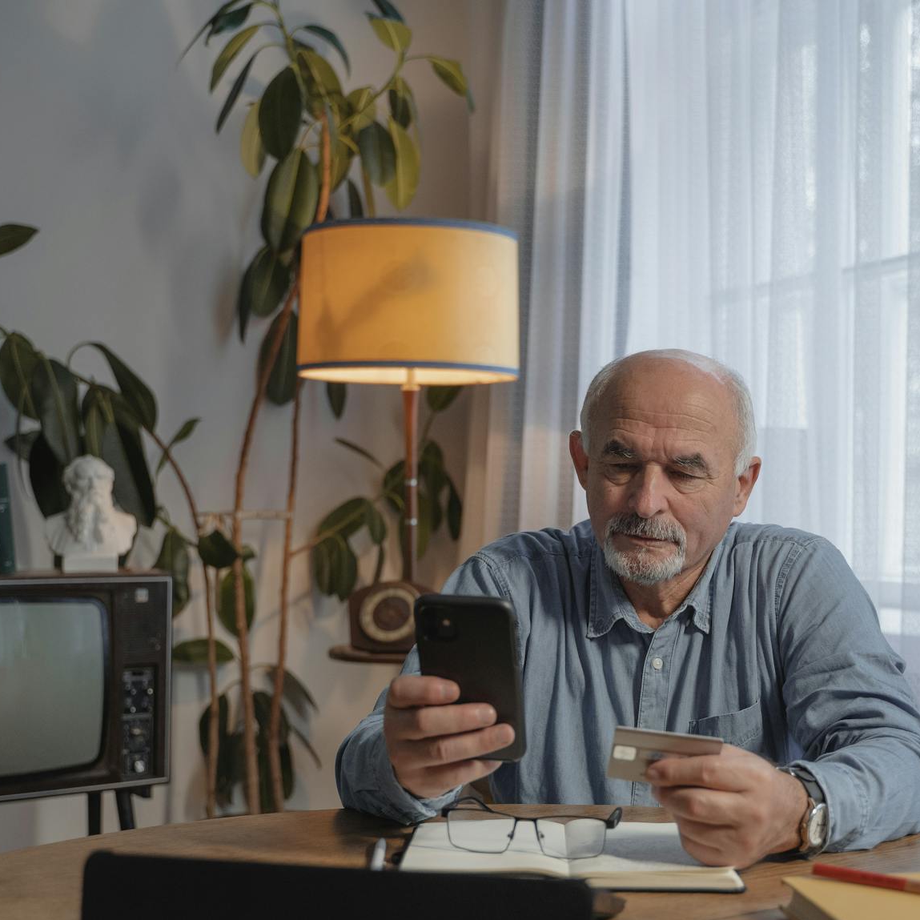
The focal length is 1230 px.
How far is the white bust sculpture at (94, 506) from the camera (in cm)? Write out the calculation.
Endpoints: (91, 455), (91, 572)
True size ≈ 23.7 cm
Size in the image = 572 - 455 = 117 px
Distance from the camera = focal length × true size / size in the image = 1230 × 23.7 / 117 = 249.2 cm
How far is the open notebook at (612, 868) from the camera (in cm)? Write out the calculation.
Endpoints: (398, 862), (737, 872)
True size ≈ 29.4 cm
Size in the image = √((737 - 398)² + (872 - 862)²) = 339 px
Distance from the camera = focal length × true size / size in the image = 1230 × 29.4 / 339 = 106.7 cm
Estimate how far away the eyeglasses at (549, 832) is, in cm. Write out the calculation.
Endpoints: (443, 811), (618, 825)
True size ≈ 16.6 cm
Size in the image = √((618 - 443)² + (825 - 811)²) = 176 px
Distance from the camera = focal length × true size / size in the image = 1230 × 16.6 / 176 = 116.0 cm
